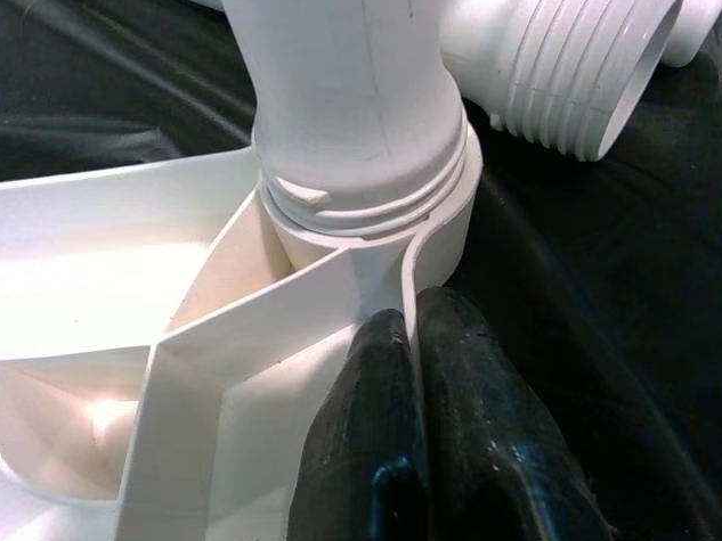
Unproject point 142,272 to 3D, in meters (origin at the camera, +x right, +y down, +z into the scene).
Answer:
(-0.077, 0.001, 0.162)

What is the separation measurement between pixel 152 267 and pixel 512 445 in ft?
0.468

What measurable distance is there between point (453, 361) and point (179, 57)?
8.23 inches

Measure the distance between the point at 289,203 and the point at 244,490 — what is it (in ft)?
0.240

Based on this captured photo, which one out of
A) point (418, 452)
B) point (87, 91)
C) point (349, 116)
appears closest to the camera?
point (418, 452)

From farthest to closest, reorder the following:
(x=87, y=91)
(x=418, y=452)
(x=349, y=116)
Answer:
(x=87, y=91)
(x=349, y=116)
(x=418, y=452)

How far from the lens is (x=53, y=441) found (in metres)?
0.123

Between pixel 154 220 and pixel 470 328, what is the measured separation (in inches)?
4.91

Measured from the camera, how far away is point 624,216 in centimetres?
14.1

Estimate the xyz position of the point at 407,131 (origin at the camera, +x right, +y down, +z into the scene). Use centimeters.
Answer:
(0.9, -2.6, 8.6)

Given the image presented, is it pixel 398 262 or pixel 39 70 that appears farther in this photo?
pixel 39 70

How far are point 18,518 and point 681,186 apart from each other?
0.206m

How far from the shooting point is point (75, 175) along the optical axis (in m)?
0.146

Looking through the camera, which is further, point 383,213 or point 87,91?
point 87,91

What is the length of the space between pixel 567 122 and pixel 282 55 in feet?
0.309

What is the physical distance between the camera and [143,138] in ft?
0.631

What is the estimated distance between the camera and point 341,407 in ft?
0.212

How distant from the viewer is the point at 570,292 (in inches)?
5.06

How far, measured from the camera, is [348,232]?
102 millimetres

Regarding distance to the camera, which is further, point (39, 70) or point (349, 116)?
point (39, 70)

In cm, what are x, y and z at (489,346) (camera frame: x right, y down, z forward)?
(2.0, 1.2, 7.1)

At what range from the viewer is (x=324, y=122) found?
0.283ft

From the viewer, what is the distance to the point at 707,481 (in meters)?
0.099
